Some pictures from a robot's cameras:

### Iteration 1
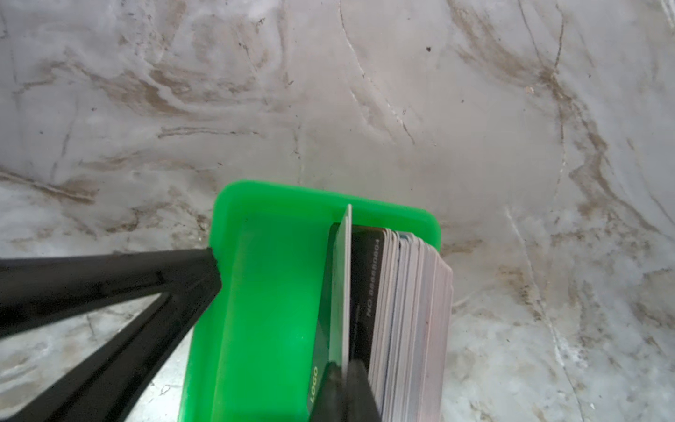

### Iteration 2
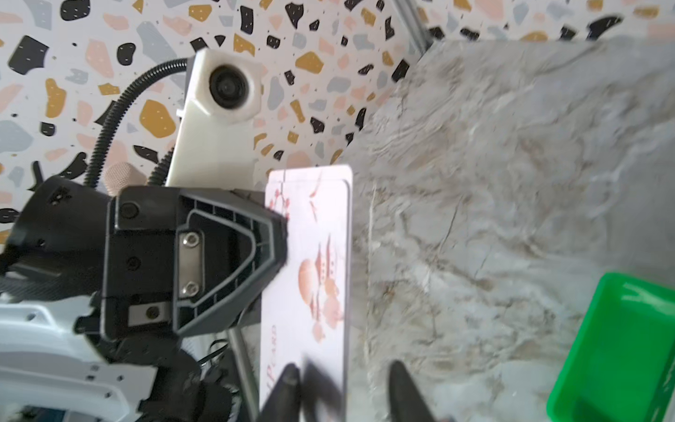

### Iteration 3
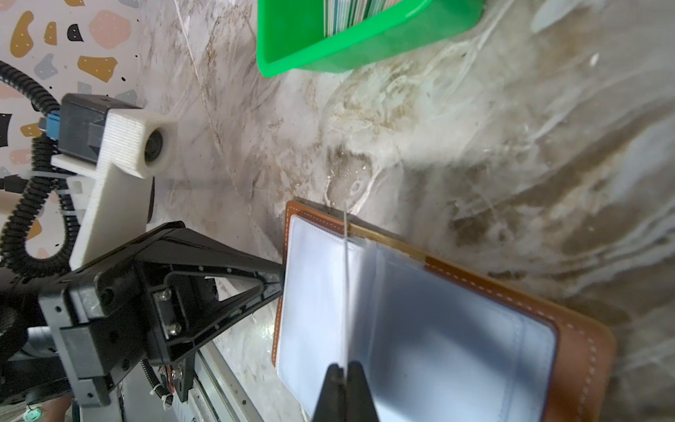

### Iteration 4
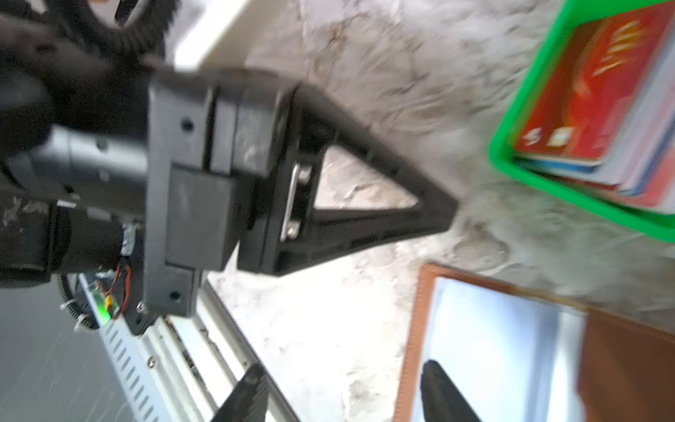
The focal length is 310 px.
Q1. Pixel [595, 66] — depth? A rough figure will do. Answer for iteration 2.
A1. 0.43 m

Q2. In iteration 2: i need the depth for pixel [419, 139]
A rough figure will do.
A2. 0.57 m

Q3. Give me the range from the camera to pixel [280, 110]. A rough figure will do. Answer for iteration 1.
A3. 0.18 m

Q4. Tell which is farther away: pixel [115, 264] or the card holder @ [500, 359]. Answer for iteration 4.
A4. Pixel [115, 264]

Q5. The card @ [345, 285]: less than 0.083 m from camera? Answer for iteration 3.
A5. No

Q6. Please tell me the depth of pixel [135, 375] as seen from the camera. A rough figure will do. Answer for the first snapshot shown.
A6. 0.09 m

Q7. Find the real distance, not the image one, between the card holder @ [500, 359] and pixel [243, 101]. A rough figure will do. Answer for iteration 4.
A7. 0.20 m

